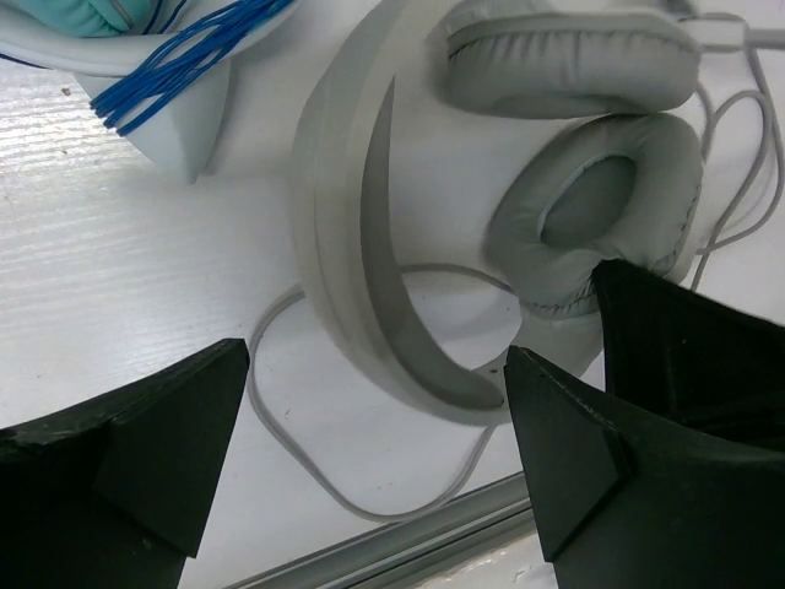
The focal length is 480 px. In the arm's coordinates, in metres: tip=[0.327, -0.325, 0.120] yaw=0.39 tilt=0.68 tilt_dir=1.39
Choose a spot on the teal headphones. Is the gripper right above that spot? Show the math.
Teal headphones: at (71, 17)
Going straight down, the gripper lands at: (370, 349)
Gap right in the image ≈ -0.071 m
Gap up in the image ≈ 0.095 m
Image right, in the arm's axes = (cos(yaw), sin(yaw)) = (cos(0.39), sin(0.39)) = (0.925, 0.380)
Image up, in the arm's axes = (-sin(yaw), cos(yaw)) = (-0.380, 0.925)
Move = gap right × image right + gap up × image up = -0.071 × (0.925, 0.380) + 0.095 × (-0.380, 0.925) = (-0.102, 0.061) m
Goal = tip + move = (0.327, -0.325) + (-0.102, 0.061) = (0.225, -0.264) m
Distance to move = √((-0.102)² + 0.061²) = 0.119 m
Lined up (within 0.02 m)? 0.119 ≥ 0.02, so no
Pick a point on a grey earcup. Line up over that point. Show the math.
Grey earcup: at (552, 66)
Going straight down, the gripper lands at: (370, 349)
Gap right in the image ≈ 0.078 m
Gap up in the image ≈ 0.088 m
Image right, in the arm's axes = (cos(yaw), sin(yaw)) = (cos(0.39), sin(0.39)) = (0.925, 0.380)
Image up, in the arm's axes = (-sin(yaw), cos(yaw)) = (-0.380, 0.925)
Move = gap right × image right + gap up × image up = 0.078 × (0.925, 0.380) + 0.088 × (-0.380, 0.925) = (0.039, 0.111) m
Goal = tip + move = (0.327, -0.325) + (0.039, 0.111) = (0.366, -0.214) m
Distance to move = √(0.039² + 0.111²) = 0.118 m
Lined up to begin with (within 0.02 m)? 0.118 ≥ 0.02, so no
